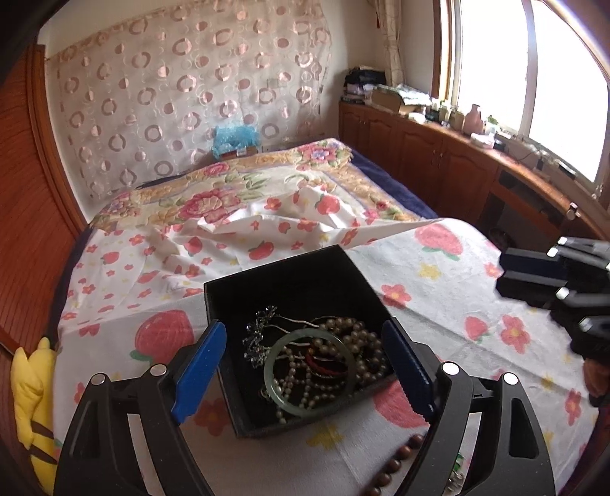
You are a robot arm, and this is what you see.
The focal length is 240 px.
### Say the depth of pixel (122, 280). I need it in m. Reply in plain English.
The depth of pixel (122, 280) is 0.56 m.

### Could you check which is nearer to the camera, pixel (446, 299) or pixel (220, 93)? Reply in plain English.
In the depth comparison of pixel (446, 299) and pixel (220, 93), the closer one is pixel (446, 299).

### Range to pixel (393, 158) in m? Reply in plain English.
The estimated depth of pixel (393, 158) from the camera is 1.52 m.

